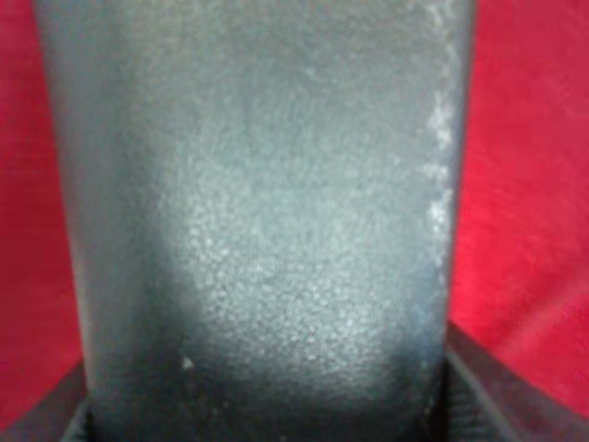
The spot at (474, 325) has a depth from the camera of 24.3 centimetres.
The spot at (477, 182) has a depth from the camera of 24.7 centimetres.
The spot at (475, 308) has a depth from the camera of 24.3 centimetres.
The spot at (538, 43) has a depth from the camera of 25.1 centimetres.
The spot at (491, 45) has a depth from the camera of 25.1 centimetres.
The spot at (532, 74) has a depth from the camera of 25.1 centimetres.
